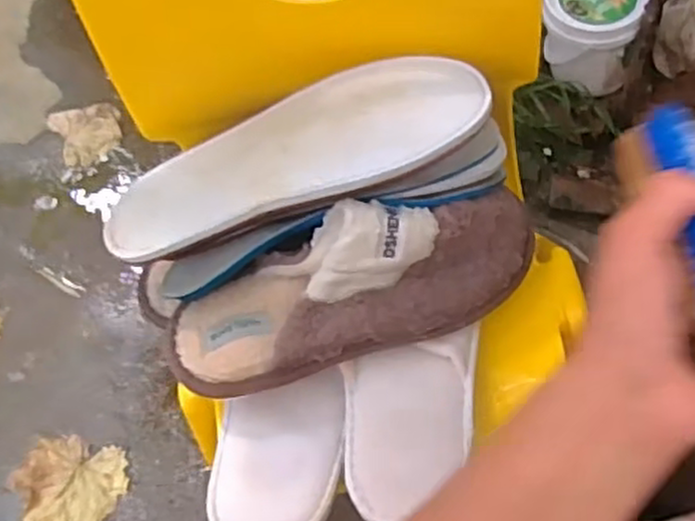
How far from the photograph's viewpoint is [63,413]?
87.4cm

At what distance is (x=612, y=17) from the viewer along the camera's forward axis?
2.643ft

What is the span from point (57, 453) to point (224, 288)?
1.342 ft

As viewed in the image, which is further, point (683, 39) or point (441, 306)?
point (683, 39)

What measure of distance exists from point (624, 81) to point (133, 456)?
0.698m

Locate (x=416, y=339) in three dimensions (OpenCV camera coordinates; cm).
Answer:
(5.2, 5.5, 51.6)

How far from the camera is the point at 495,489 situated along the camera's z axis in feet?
0.866

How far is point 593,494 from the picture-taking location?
0.263 metres

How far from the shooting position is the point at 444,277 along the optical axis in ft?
1.694

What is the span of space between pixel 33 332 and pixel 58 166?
0.223 meters

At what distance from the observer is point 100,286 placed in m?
0.940

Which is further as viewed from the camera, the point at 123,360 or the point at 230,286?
the point at 123,360

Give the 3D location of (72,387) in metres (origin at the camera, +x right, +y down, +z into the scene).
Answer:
(-0.290, 0.139, 0.890)

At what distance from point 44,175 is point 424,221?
2.214 ft

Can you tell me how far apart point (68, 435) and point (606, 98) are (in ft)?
2.342

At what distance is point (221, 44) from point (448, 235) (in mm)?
199

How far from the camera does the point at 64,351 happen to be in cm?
91.6

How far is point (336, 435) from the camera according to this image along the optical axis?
519 millimetres

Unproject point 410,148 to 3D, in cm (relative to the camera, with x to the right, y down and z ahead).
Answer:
(4.5, -7.4, 48.7)

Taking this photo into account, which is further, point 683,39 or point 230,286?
point 683,39

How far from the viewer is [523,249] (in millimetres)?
523
